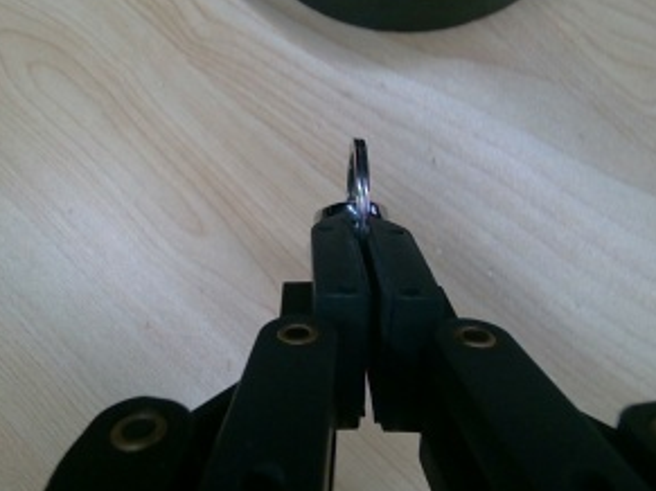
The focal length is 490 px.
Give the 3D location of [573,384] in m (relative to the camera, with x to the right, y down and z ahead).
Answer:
(0.088, 0.050, 0.177)

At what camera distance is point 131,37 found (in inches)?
7.76

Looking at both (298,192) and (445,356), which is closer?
(445,356)

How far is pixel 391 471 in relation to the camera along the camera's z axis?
0.18m

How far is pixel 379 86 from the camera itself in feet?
0.63

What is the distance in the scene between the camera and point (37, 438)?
182mm

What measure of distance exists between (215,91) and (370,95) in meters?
0.06

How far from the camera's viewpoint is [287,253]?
18.6cm

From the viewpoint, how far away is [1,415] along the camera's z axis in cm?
18.3

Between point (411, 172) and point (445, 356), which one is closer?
point (445, 356)

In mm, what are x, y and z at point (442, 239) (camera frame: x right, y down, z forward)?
(43, -2, 184)

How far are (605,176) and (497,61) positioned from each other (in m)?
0.06

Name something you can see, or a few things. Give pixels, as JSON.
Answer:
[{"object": "metal ring", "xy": [357, 181]}]

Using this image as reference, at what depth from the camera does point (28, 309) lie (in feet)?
0.61

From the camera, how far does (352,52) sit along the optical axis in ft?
0.63

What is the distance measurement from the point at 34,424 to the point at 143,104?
0.13m

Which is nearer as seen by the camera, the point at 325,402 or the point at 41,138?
the point at 325,402

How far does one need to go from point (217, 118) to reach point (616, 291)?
0.16 metres
